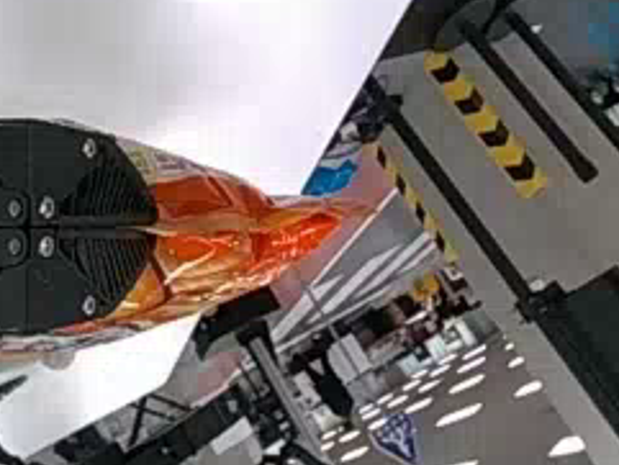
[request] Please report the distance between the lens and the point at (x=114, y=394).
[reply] 1.64 m
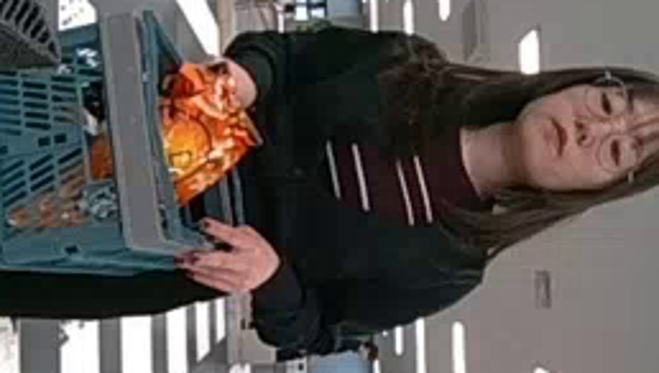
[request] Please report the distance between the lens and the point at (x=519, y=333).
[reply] 4.59 m
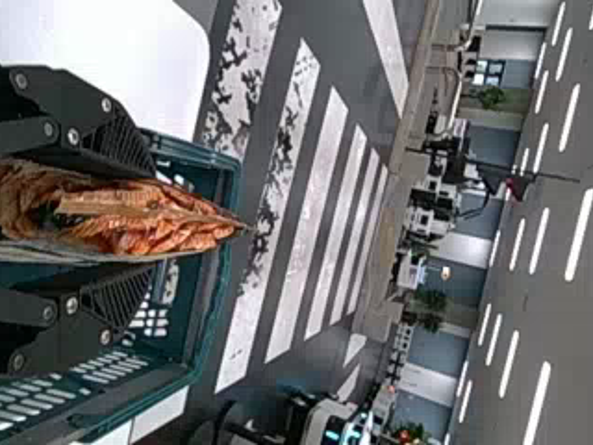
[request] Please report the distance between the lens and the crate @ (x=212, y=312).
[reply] 0.35 m
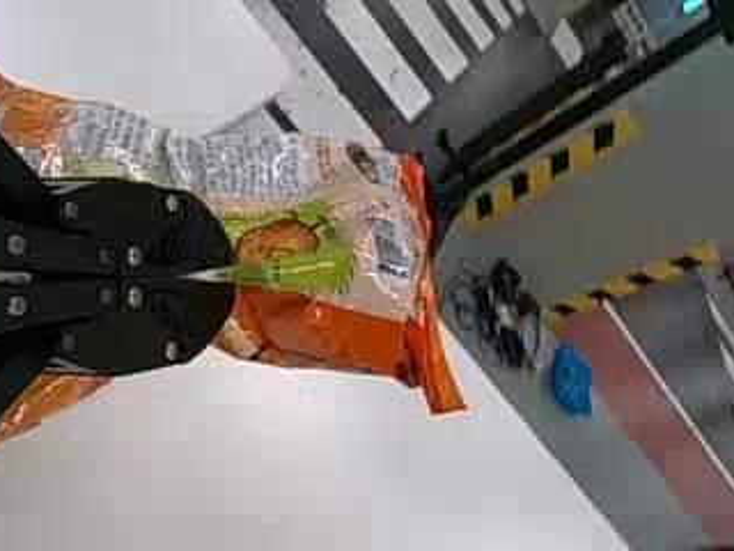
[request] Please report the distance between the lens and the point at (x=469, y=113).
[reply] 2.90 m
